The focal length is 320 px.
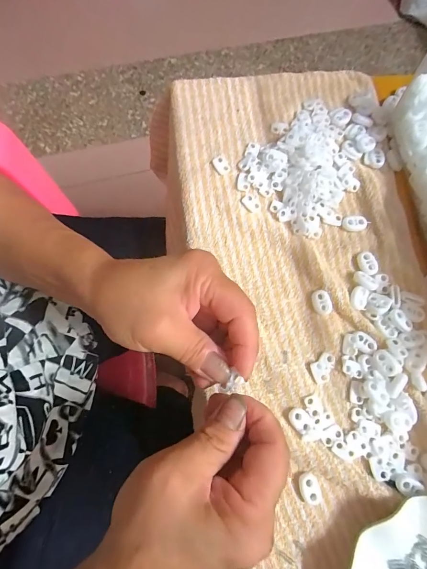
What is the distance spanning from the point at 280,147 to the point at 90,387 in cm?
29.5

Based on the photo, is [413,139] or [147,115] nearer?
[413,139]

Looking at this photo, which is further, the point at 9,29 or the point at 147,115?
the point at 9,29

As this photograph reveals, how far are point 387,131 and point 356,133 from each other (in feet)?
0.127

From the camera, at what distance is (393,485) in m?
0.257

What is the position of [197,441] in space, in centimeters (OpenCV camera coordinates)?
(-0.8, 8.1, 16.5)

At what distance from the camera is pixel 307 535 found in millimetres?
244

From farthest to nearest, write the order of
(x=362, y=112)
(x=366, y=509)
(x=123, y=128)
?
(x=123, y=128) > (x=362, y=112) > (x=366, y=509)

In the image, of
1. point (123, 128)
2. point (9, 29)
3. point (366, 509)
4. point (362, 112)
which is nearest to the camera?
point (366, 509)

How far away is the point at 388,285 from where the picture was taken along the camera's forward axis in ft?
0.960

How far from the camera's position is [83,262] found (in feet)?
0.665

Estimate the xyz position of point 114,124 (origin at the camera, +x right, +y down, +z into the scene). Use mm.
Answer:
(-276, -449, 893)

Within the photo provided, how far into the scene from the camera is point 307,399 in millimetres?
265

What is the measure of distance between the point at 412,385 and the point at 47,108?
1.050 metres

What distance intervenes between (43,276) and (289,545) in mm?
271

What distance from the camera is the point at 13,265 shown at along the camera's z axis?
226mm

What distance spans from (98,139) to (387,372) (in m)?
0.890

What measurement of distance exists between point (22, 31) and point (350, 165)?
6.663 feet

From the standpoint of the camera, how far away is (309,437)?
0.256m

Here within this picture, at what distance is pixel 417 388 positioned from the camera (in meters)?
0.265

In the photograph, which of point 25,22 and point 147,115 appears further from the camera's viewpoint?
point 25,22

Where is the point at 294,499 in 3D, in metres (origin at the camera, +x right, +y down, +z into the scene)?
(0.064, 0.169, 0.251)

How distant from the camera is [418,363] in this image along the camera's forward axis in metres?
0.268
